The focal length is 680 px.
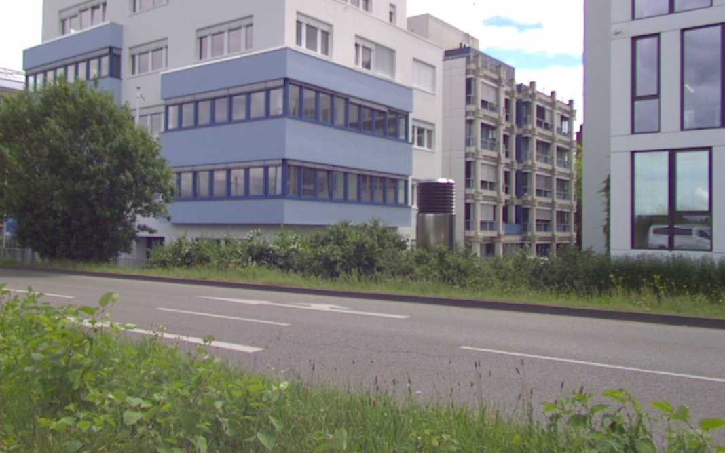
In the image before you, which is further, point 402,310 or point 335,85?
point 335,85

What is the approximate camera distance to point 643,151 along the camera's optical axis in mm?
21947

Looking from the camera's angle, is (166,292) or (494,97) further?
(494,97)

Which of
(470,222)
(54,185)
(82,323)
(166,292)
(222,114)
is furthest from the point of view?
(470,222)

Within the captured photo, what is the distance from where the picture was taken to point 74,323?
9693 mm

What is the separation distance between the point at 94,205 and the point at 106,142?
1884mm

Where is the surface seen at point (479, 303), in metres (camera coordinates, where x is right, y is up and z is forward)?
(1.96, -1.27, 11.90)

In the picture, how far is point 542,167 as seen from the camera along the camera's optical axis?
73225mm

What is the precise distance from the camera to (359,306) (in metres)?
12.2

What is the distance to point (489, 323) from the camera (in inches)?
403

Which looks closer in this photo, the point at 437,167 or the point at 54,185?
the point at 54,185

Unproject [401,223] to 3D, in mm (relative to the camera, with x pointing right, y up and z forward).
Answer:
(2119, 191, 39191)

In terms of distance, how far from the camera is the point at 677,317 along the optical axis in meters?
10.2

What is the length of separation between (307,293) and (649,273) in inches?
452

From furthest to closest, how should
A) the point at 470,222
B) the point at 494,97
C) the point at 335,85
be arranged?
the point at 494,97 → the point at 470,222 → the point at 335,85

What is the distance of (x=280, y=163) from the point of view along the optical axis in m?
30.8

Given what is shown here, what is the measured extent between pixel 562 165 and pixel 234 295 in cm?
6960

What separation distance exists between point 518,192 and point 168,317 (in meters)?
62.9

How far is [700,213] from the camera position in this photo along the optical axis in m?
21.2

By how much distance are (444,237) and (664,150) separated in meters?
7.23

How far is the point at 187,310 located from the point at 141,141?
11325mm

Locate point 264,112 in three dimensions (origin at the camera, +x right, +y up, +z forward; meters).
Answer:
(-4.64, 5.20, 31.51)

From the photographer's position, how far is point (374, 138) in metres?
36.9
